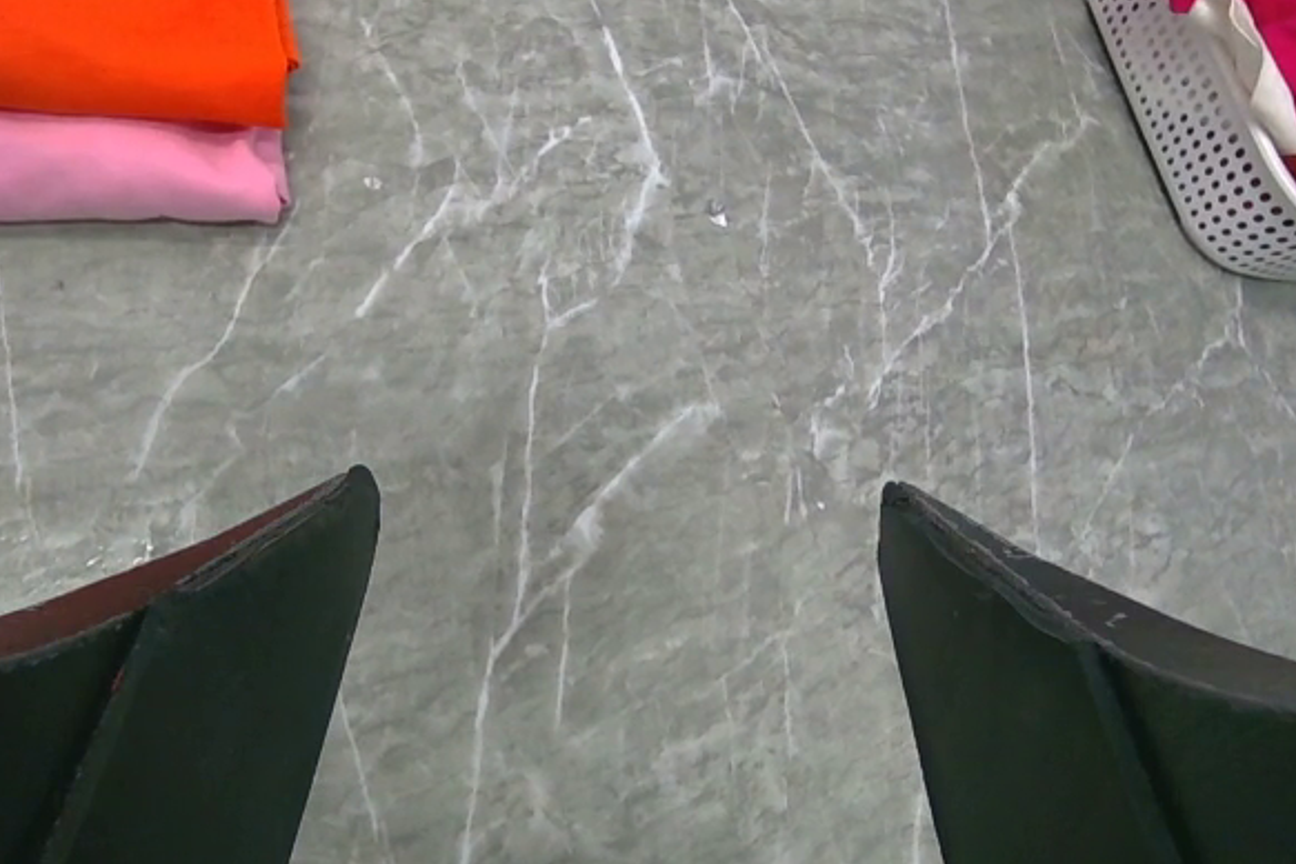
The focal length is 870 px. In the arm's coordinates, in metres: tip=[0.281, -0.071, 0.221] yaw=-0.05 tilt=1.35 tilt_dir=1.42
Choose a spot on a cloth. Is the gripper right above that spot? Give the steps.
Cloth: pixel (27, 167)
Spot straight below the gripper: (419, 662)
Offset right in the image ≈ -0.161 m
Offset up in the image ≈ 0.150 m
Image right, in the arm's axes = (cos(yaw), sin(yaw)) = (cos(-0.05), sin(-0.05)) = (0.999, -0.050)
Image up, in the arm's axes = (-sin(yaw), cos(yaw)) = (0.050, 0.999)
Move = offset right × image right + offset up × image up = -0.161 × (0.999, -0.050) + 0.150 × (0.050, 0.999) = (-0.153, 0.158) m
Target = tip + move = (0.281, -0.071) + (-0.153, 0.158) = (0.128, 0.087) m
Length of the move = √((-0.153)² + 0.158²) = 0.220 m
Lined up (within 0.02 m)? 0.220 ≥ 0.02, so no
